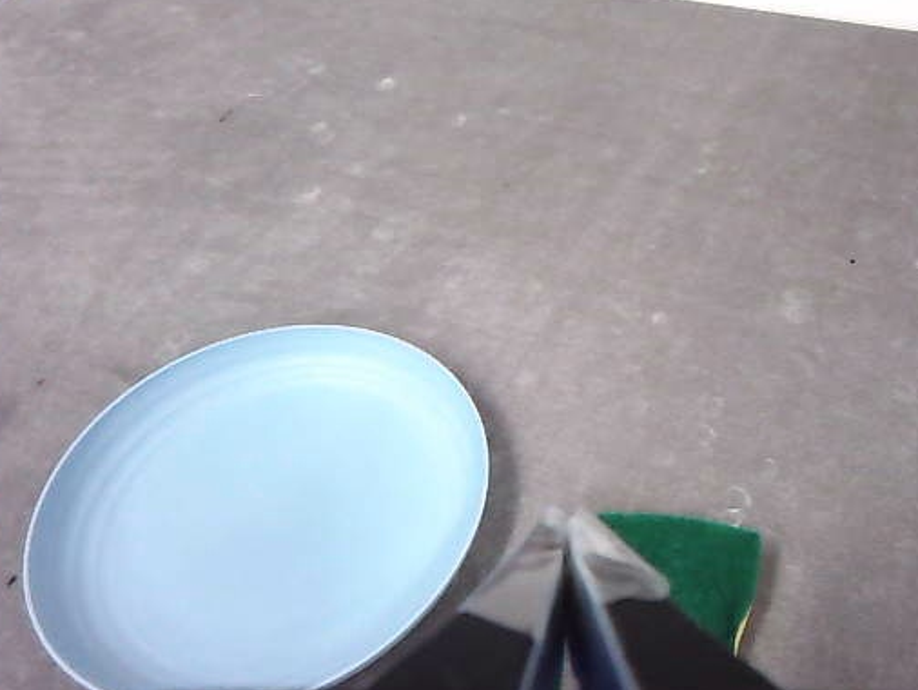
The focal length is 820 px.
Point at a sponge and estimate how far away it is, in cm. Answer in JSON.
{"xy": [697, 569], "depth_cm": 31.7}
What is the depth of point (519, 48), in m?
0.643
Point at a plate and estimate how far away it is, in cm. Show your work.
Position in the image: (254, 511)
Edge pixels: (27, 530), (486, 493)
Apparent size = √((486 − 27)² + (530 − 493)²) = 460 px
True size ≈ 19.3 cm
Depth = focal length × true size / apparent size = 820 × 19.3 / 460 = 34.4 cm
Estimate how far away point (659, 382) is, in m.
0.420
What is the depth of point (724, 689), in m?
0.080
